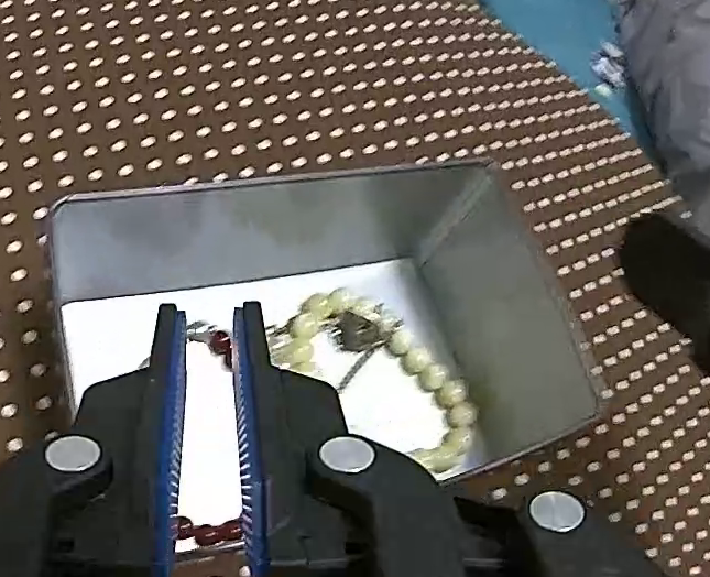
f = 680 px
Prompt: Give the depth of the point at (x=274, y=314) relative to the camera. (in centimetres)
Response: 24.2

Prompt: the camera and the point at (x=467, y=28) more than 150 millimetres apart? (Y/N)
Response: Y

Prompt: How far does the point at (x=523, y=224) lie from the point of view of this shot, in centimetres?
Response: 21.6

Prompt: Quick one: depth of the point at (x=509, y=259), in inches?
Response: 8.8

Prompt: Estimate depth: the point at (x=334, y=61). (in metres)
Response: 0.320

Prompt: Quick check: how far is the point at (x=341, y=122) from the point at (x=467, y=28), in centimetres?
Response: 12.6

